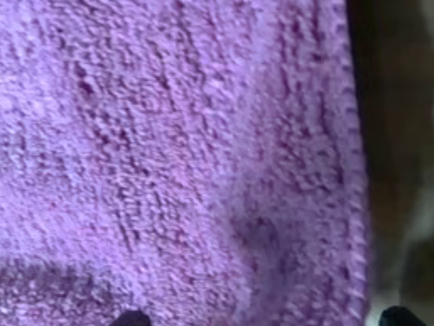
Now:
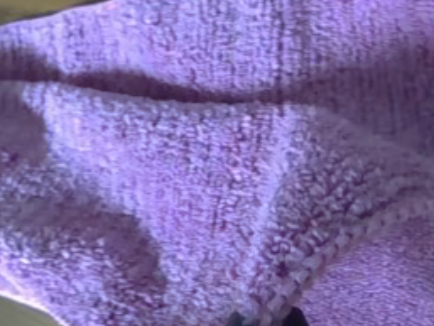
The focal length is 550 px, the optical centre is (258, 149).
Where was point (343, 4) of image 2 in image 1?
out of view
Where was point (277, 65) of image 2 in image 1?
out of view
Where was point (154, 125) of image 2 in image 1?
out of view
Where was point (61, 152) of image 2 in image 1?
out of view
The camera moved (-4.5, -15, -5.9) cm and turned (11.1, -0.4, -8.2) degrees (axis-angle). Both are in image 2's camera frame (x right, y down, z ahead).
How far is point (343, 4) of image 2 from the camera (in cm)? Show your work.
In image 1: out of view, so can't triangulate
Depth by eye ≈ 14.8 cm
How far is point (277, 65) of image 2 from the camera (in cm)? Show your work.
In image 1: out of view, so can't triangulate
Depth by eye ≈ 15.9 cm
